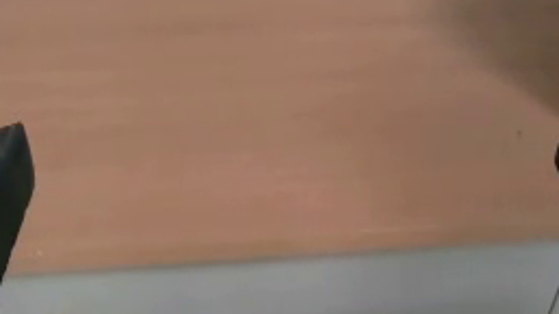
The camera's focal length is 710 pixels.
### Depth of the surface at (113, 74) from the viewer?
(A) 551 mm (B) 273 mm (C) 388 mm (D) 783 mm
(A)

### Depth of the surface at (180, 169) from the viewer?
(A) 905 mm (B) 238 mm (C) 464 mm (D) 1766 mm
(C)

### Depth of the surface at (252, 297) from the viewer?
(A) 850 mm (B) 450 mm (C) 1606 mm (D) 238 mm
(B)

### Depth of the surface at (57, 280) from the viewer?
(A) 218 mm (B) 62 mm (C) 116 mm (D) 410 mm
(D)

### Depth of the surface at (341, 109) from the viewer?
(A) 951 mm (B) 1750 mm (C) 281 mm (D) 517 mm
(D)

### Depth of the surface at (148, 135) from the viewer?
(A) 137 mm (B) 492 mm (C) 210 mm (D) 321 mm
(B)

